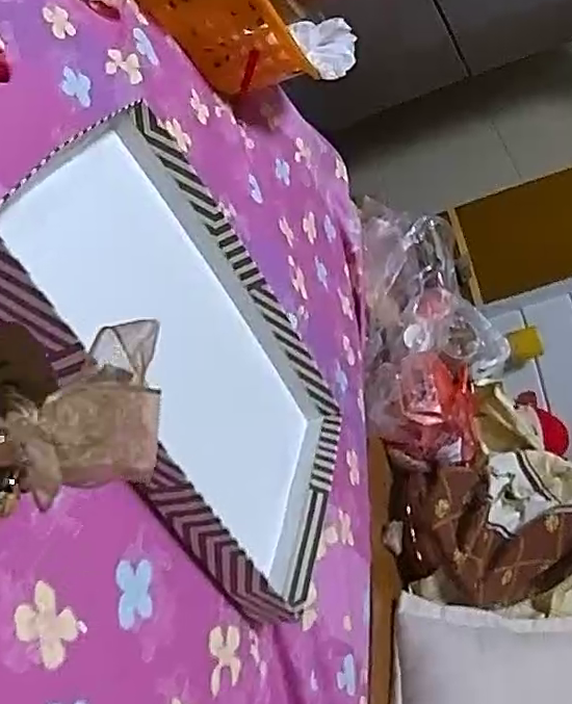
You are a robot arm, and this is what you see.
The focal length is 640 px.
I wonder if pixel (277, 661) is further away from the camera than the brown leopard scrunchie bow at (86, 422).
Yes.
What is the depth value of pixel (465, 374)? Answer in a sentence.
The z-distance from the camera to pixel (465, 374) is 1.0 m.
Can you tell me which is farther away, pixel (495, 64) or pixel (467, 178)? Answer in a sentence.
Given pixel (495, 64) and pixel (467, 178), the farther one from the lens is pixel (467, 178).
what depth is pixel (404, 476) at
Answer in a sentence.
From the lens, pixel (404, 476) is about 0.9 m away.
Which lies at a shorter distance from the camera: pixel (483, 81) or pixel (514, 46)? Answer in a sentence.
Between pixel (483, 81) and pixel (514, 46), the one that comes first in depth is pixel (514, 46).
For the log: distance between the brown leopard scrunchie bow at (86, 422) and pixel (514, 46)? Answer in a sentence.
The brown leopard scrunchie bow at (86, 422) and pixel (514, 46) are 1.6 m apart.
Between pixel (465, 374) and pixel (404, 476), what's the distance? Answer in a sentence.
As the crow flies, pixel (465, 374) to pixel (404, 476) is 0.2 m.
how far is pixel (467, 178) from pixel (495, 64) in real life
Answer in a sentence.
Pixel (467, 178) lies at a distance from pixel (495, 64) of about 0.3 m.
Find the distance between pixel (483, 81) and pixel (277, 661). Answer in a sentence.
Going straight from pixel (483, 81) to pixel (277, 661) covers 1.9 m.
